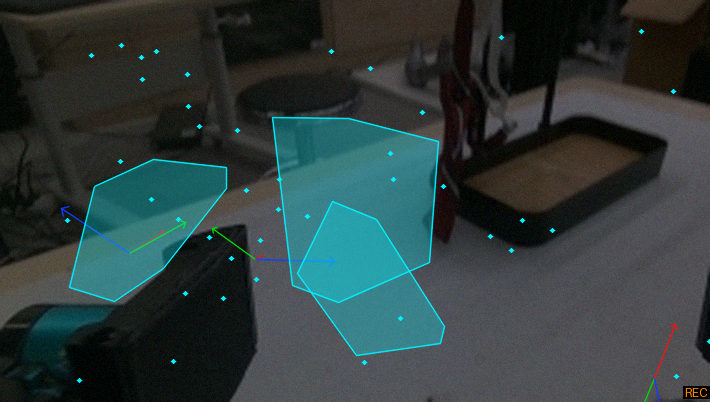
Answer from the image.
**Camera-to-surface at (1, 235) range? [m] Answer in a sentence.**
I'd estimate 1.52m.

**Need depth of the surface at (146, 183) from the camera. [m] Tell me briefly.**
Roughly 1.96m from the viewpoint.

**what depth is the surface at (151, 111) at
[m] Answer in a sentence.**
The depth is 2.55m.

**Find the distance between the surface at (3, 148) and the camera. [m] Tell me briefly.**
Looks like 2.30m.

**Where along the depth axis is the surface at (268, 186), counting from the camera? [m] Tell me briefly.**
0.53m, roughly.

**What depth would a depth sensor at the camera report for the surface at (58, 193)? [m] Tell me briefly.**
1.79m, roughly.

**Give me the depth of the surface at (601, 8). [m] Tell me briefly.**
About 3.52m from the camera.

